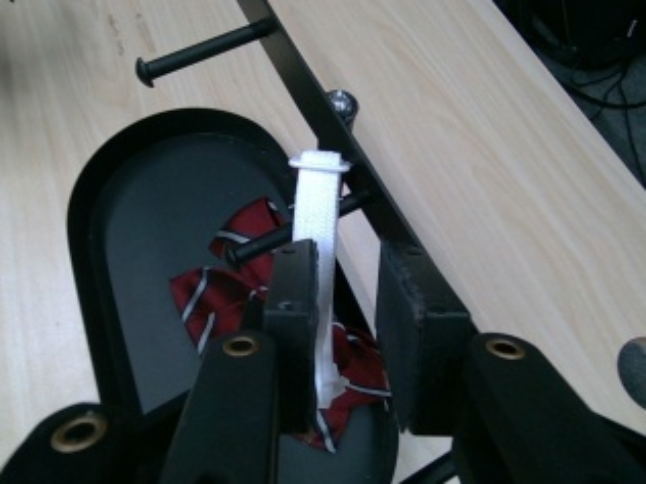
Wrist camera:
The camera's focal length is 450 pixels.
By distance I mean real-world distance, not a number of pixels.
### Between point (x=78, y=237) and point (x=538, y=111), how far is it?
About 36.9 cm.

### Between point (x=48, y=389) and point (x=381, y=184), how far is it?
About 27.1 cm.

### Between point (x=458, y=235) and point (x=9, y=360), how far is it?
About 31.1 cm.

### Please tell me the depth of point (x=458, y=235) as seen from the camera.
About 32.6 cm.

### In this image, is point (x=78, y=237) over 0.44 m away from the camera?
Nope.

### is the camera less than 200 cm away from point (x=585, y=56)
Yep.

